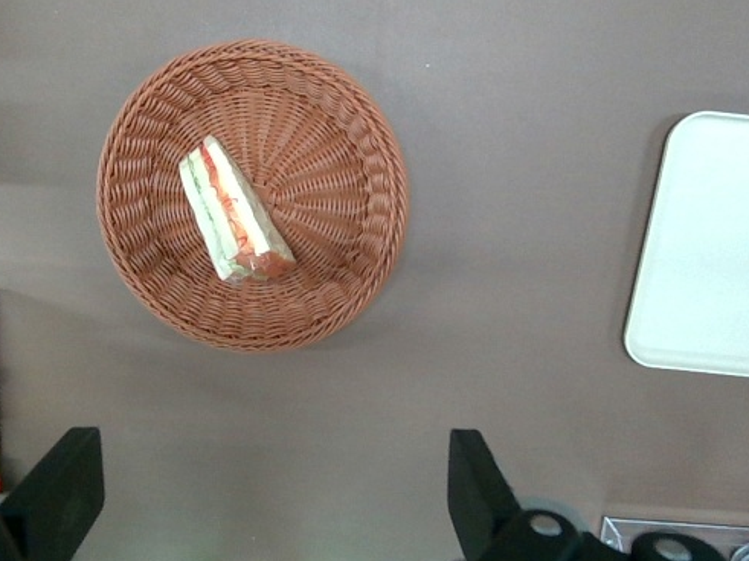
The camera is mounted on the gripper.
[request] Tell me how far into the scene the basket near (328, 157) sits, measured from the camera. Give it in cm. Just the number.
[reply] 58.1
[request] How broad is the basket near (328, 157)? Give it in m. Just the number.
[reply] 0.291
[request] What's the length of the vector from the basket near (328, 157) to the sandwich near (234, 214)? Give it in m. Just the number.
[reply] 0.122
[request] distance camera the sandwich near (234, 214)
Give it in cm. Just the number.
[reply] 51.2
